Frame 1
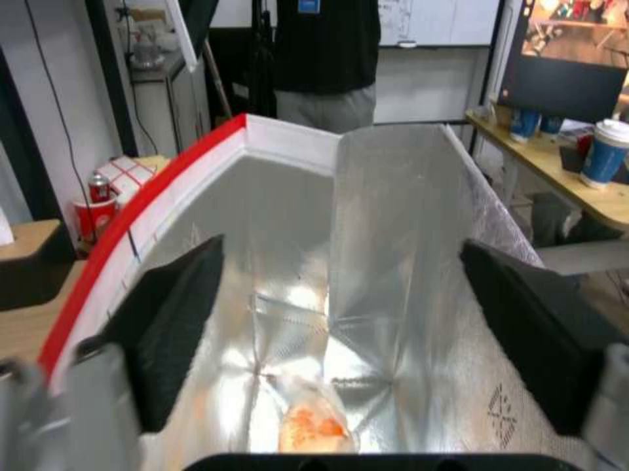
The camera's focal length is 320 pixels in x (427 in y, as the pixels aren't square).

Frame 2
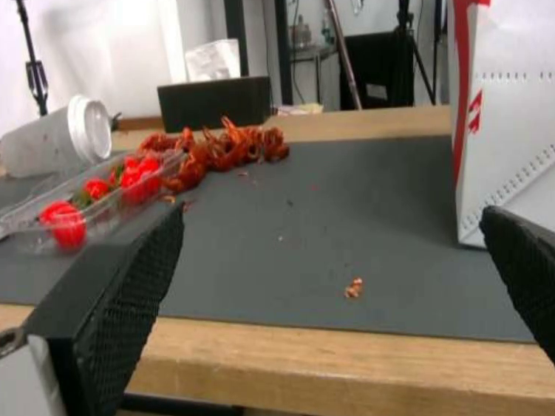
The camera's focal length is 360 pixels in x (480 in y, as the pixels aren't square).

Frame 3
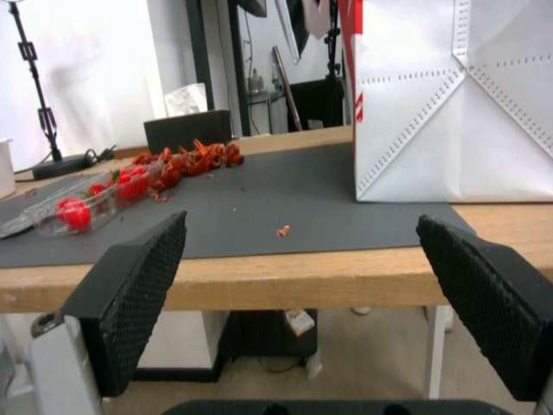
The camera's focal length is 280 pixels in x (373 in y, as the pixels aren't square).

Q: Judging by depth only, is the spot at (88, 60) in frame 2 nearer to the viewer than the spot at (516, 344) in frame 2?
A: nope
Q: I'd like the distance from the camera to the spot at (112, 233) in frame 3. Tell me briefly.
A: About 336 mm.
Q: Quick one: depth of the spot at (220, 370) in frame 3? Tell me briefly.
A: Approximately 1186 mm.
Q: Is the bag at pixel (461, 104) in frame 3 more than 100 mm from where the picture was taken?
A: yep
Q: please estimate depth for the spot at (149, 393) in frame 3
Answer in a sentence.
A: The depth is 1136 mm.
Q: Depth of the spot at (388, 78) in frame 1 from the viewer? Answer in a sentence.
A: The spot at (388, 78) in frame 1 sits about 2722 mm away.
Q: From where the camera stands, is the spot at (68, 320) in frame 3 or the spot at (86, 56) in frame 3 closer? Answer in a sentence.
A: It looks like the spot at (68, 320) in frame 3 is nearer.
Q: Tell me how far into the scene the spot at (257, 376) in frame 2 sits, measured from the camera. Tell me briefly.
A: Depth: 194 mm.
